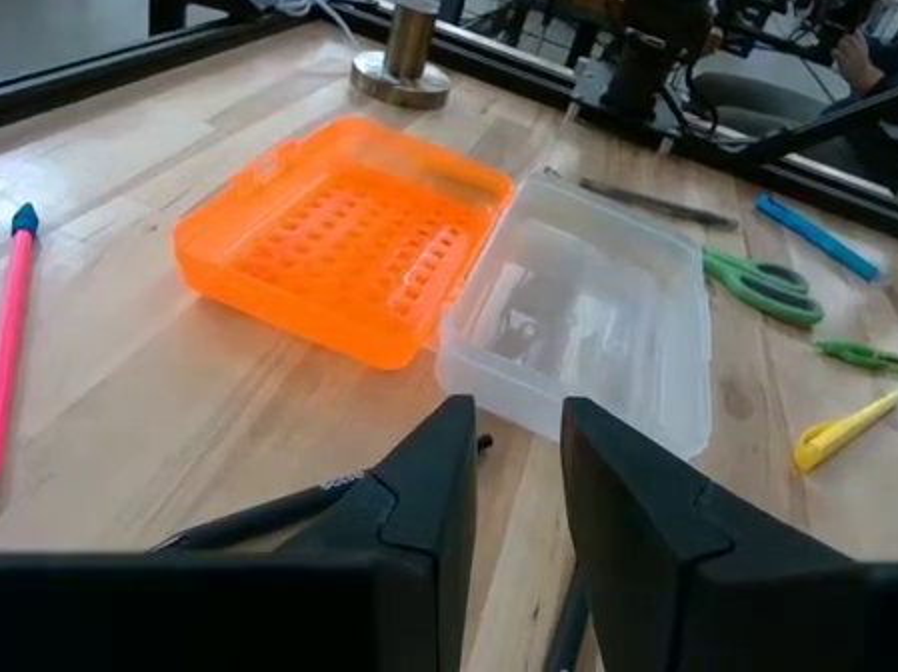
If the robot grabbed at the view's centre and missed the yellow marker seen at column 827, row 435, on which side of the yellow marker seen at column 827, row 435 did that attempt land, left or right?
left

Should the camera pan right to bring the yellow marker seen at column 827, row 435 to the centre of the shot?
yes

